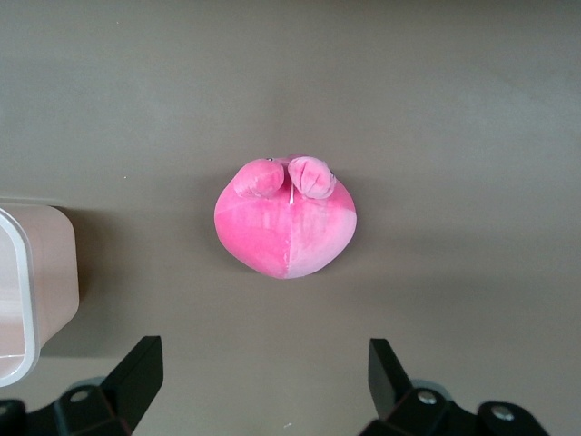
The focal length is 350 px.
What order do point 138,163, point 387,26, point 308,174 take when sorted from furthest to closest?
point 138,163 → point 387,26 → point 308,174

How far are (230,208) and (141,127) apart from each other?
0.708ft

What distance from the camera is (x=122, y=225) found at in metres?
0.555

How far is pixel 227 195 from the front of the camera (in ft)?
1.466

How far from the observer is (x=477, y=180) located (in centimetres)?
54.1

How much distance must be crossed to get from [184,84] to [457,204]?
0.454m

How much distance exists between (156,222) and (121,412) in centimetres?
46.9

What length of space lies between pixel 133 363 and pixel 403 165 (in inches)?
19.28

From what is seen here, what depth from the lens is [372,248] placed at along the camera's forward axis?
1.837 feet

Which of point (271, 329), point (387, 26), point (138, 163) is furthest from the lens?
point (271, 329)

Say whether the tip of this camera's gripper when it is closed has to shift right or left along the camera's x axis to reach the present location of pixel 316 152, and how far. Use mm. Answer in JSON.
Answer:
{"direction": "right", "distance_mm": 47}

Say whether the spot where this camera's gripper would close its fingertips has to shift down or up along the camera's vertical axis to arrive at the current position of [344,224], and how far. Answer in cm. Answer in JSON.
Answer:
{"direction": "up", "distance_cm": 5.3}

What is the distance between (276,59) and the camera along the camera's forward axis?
0.513m

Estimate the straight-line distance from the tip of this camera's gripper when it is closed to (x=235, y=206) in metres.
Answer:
0.285

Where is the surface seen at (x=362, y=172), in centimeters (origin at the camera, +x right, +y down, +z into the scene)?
(10.7, -7.3, 54.0)

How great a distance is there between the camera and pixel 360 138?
1.744ft

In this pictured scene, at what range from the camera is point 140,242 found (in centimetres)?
55.9

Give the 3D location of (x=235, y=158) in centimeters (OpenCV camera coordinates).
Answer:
(-8.7, -9.3, 53.7)

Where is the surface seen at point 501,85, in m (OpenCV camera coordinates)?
(0.311, -0.199, 0.518)

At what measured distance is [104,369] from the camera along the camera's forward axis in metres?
0.597

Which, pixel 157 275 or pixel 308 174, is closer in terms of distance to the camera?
pixel 308 174

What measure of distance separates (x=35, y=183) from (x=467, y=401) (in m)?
0.799

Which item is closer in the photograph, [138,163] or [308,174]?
[308,174]

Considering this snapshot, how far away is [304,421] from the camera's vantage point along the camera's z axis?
24.10 inches

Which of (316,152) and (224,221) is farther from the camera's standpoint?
(316,152)

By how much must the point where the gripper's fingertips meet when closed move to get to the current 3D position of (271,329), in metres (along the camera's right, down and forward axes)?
(-0.024, 0.123, 0.420)

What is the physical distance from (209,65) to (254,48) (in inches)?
2.81
